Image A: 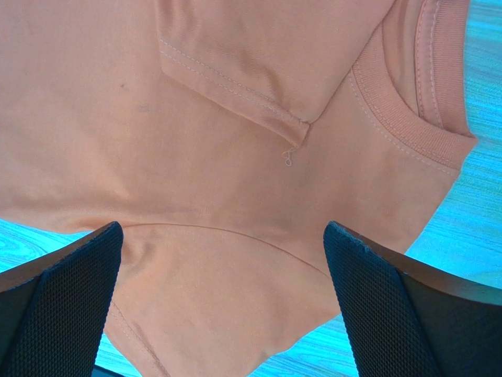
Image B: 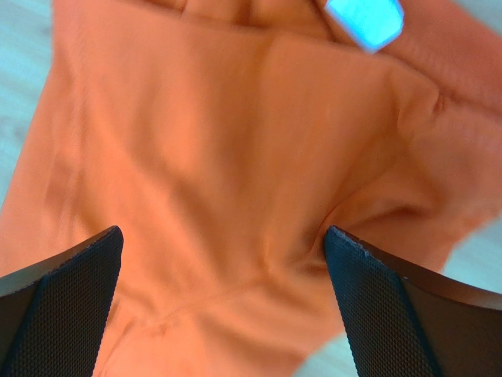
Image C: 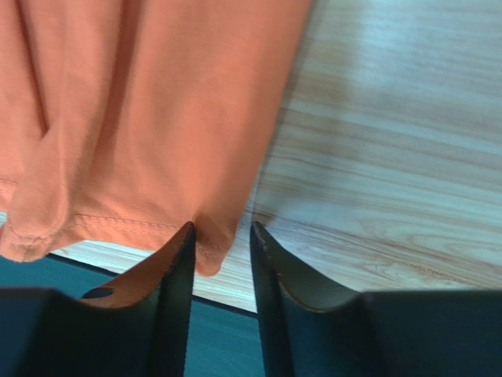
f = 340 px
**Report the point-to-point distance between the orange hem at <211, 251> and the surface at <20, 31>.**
~11.6cm

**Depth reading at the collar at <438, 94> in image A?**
~21.7cm

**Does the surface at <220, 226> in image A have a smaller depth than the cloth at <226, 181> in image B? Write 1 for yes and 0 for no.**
0

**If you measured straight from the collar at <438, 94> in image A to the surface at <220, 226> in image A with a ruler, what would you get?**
~16.7cm

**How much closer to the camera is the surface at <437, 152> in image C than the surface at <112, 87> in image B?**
5.5cm

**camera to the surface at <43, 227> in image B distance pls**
~22.2cm

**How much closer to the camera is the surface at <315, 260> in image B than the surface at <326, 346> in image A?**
6.5cm

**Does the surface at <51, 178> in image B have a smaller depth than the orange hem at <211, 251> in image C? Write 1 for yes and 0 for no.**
0

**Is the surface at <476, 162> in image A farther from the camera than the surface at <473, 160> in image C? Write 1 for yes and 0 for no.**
1

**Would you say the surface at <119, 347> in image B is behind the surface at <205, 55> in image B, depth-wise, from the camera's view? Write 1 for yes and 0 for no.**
1

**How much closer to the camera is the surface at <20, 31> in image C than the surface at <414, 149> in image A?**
10.8cm

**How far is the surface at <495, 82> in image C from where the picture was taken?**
~10.6cm

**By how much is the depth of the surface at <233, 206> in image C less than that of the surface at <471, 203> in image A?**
8.2cm

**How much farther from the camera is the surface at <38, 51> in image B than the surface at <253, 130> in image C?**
5.3cm

